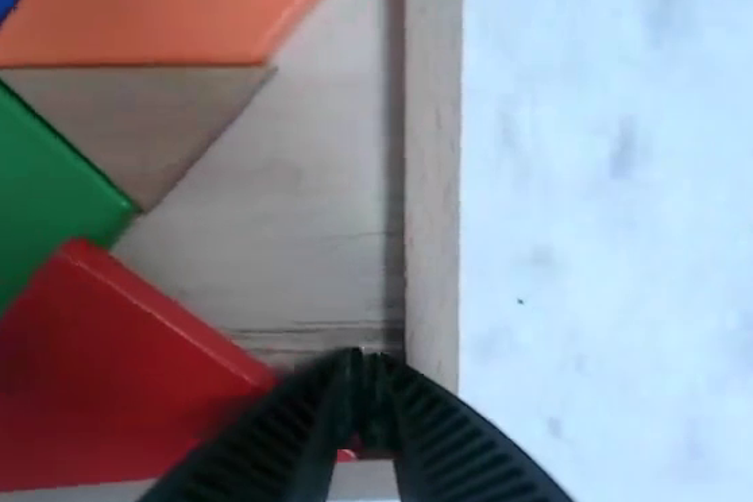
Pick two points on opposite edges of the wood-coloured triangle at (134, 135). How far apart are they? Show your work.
Actual span ≈ 2.5 cm
Opposite edges: (134, 66), (135, 204)
Apparent span = √((135 - 134)² + (204 - 66)²) = 138 px
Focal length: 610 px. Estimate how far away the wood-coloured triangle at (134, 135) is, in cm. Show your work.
Depth = focal length × actual span / apparent span = 610 × 2.5 / 138 = 11.1 cm
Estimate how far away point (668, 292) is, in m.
0.123
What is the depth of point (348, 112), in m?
0.121
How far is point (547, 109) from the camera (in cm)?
11.5
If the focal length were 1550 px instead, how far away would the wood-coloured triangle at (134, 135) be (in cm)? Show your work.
Depth = focal length × actual span / apparent span = 1550 × 2.5 / 138 = 28.1 cm
